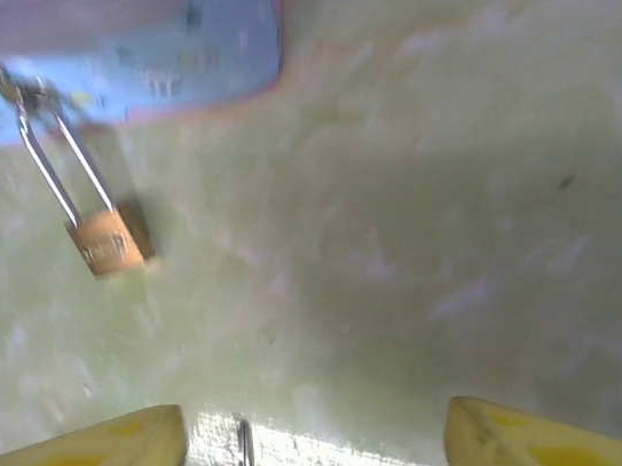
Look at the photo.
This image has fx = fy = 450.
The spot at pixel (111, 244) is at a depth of 0.18 metres.
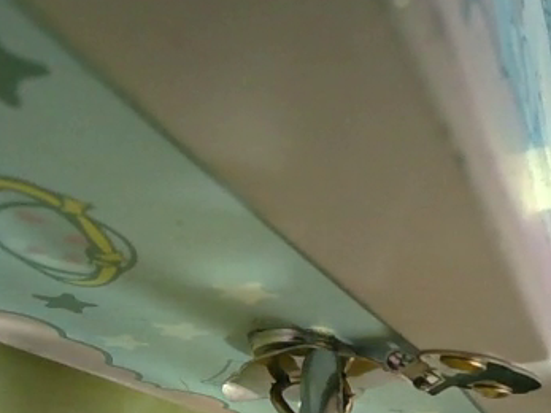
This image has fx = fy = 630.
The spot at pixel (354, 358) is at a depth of 0.09 metres.
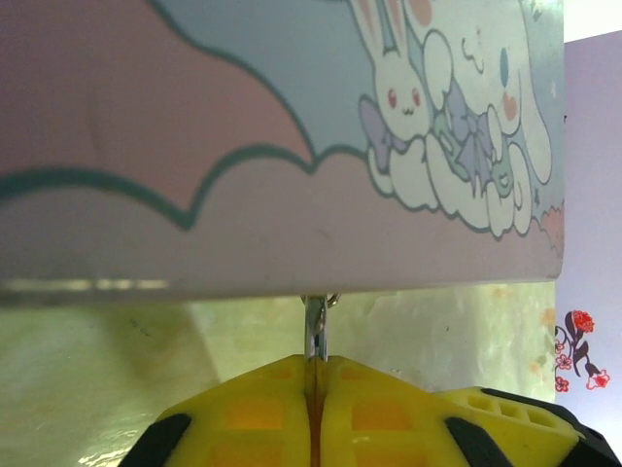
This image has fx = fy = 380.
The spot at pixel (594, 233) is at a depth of 0.53 metres.
